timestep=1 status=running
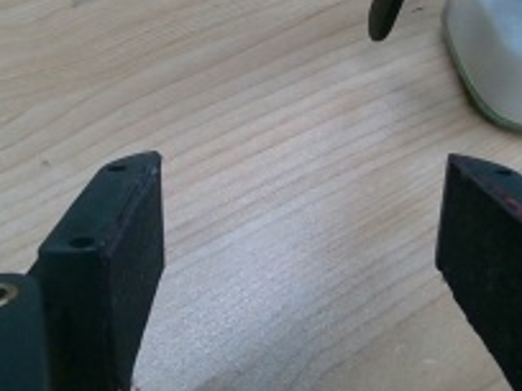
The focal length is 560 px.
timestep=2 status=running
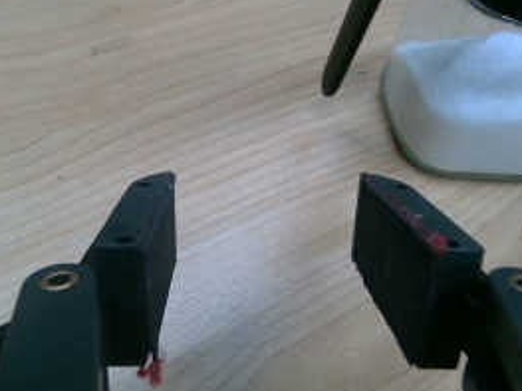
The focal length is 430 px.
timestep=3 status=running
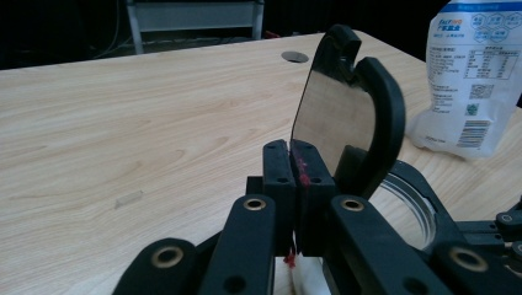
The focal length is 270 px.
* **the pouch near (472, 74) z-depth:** 26.2 cm
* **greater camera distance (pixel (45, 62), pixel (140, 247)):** Pixel (45, 62)
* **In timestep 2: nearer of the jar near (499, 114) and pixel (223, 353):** Pixel (223, 353)
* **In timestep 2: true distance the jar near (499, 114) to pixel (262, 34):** 13.2 cm
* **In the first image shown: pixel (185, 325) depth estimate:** 13.4 cm
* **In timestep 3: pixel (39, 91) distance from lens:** 31.8 cm
